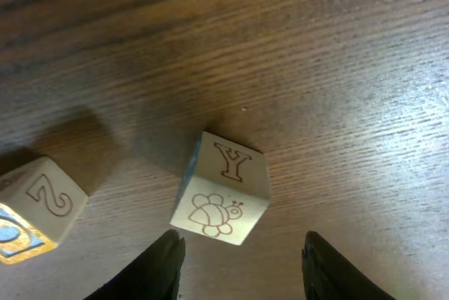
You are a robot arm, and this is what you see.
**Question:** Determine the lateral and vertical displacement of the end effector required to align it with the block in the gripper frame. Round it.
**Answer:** left: 1 centimetre and up: 1 centimetre

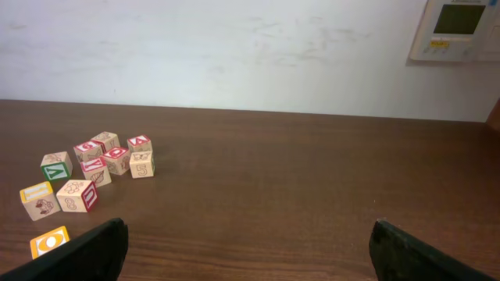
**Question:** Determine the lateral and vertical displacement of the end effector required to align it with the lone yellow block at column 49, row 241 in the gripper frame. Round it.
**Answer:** left: 20 centimetres and down: 13 centimetres

